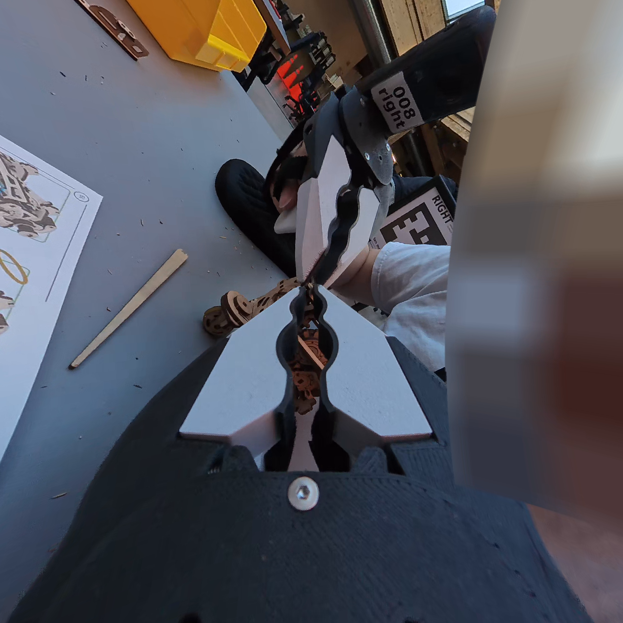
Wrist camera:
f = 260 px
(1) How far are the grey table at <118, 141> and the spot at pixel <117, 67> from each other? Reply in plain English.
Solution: Roughly 3.9 in in a straight line.
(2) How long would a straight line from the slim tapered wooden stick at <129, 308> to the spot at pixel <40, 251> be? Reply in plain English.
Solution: My estimate is 1.6 in.
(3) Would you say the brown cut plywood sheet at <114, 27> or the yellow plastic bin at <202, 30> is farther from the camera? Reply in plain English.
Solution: The yellow plastic bin sits farther back.
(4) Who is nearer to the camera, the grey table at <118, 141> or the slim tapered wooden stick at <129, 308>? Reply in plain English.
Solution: Going with the slim tapered wooden stick.
